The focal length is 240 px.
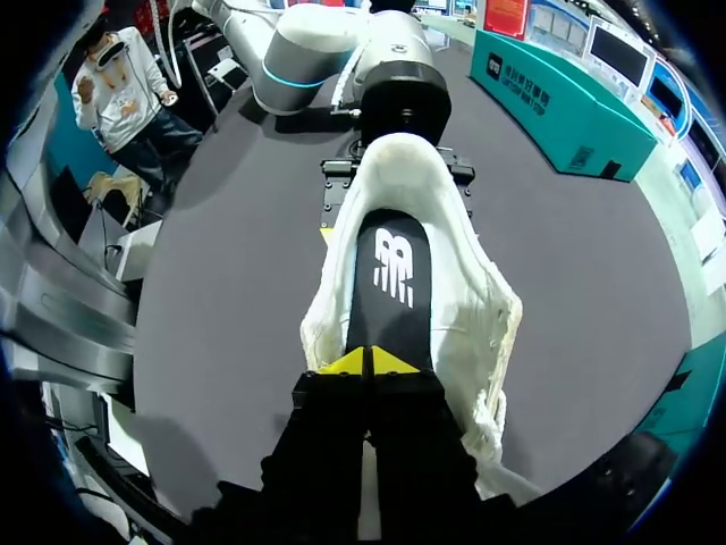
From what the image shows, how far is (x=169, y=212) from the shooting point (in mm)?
280

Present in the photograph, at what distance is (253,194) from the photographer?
27.1 cm

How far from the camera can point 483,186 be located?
0.827 feet

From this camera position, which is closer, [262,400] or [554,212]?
[262,400]

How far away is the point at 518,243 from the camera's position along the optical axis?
216mm

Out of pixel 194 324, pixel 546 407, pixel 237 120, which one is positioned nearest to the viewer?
pixel 546 407

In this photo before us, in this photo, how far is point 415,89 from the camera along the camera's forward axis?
0.126 meters

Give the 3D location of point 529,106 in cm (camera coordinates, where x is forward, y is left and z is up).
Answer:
(27.2, -27.0, 26.0)

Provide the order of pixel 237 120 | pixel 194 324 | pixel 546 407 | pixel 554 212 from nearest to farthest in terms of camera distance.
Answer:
pixel 546 407 < pixel 194 324 < pixel 554 212 < pixel 237 120

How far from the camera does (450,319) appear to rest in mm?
137

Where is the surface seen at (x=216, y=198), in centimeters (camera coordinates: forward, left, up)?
(27.8, 21.1, 8.8)

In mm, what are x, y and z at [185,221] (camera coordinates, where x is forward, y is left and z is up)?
(266, 259, 56)

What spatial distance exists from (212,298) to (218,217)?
0.361ft

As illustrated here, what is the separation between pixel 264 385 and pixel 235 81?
6.687 ft

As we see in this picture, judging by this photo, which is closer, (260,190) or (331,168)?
(331,168)

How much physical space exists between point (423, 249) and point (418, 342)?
68mm

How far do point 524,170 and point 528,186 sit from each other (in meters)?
0.033

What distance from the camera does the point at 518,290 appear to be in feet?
0.636

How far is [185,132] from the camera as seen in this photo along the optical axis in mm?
893

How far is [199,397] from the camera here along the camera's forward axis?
16.4 centimetres

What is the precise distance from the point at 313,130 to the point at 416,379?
0.363 m

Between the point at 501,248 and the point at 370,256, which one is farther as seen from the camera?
the point at 501,248

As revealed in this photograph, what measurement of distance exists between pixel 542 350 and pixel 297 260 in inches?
9.76
